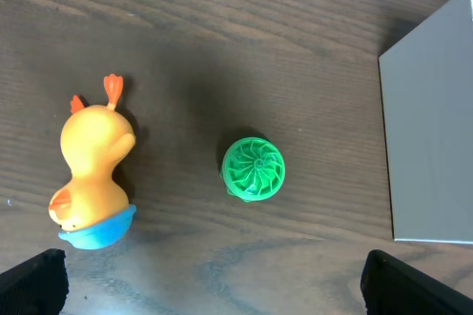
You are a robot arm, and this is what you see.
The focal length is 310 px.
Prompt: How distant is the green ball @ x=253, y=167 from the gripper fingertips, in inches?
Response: About 6.1 in.

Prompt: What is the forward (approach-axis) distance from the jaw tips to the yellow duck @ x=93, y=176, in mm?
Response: About 116 mm.

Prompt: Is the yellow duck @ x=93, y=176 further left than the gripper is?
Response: Yes.

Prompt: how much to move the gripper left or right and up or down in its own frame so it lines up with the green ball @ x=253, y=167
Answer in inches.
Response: 1.3 in to the right, 1.6 in down.

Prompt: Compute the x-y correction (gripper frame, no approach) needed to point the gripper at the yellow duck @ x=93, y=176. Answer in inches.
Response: 3.2 in to the left, 1.3 in down.

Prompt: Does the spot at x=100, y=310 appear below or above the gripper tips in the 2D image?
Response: Below.

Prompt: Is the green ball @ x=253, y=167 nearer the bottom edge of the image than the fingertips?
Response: No.

